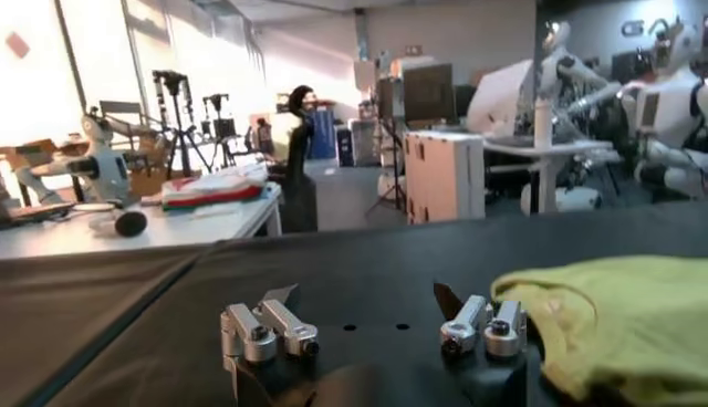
Prompt: From the camera, how far is the surface at (87, 260) (centimeters)? Number only.
Response: 69

Prompt: Distance of the surface at (311, 284) from the lens (centimeters)? Number only.
Response: 51

Prompt: Estimate the distance from the camera to the surface at (511, 185). (in centimeters) Number only.
Response: 384

